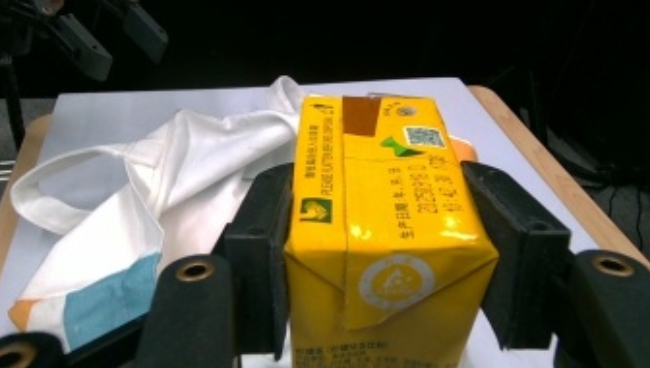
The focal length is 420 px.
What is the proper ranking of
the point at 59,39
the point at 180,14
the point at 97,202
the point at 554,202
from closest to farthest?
the point at 59,39 → the point at 97,202 → the point at 554,202 → the point at 180,14

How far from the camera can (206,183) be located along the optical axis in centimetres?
34.0

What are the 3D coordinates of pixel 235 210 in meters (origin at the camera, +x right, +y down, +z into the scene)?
(-0.071, 0.020, 0.337)

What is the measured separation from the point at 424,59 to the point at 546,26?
1.313 ft

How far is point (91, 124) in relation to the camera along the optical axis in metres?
0.444

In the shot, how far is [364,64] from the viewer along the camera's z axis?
4.478 ft

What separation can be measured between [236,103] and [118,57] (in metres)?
0.823

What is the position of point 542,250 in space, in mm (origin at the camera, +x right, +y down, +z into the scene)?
(35, 11, 67)

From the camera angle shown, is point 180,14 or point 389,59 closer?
point 180,14

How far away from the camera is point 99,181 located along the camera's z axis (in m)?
0.397

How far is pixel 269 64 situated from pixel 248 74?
0.070 meters

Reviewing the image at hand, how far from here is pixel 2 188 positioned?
1256 mm

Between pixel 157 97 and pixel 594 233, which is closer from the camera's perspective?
pixel 594 233

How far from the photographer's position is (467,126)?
512 mm

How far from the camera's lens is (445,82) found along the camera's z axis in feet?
1.896

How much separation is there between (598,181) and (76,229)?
164.8 centimetres

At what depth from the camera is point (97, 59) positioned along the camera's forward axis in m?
0.275

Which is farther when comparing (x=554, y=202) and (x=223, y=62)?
(x=223, y=62)

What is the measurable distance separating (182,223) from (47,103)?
145.2 centimetres

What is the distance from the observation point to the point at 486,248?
0.074m

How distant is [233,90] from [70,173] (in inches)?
7.66

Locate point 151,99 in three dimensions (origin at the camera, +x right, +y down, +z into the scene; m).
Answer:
(-0.197, -0.096, 0.484)

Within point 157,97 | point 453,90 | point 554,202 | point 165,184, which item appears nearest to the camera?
point 165,184
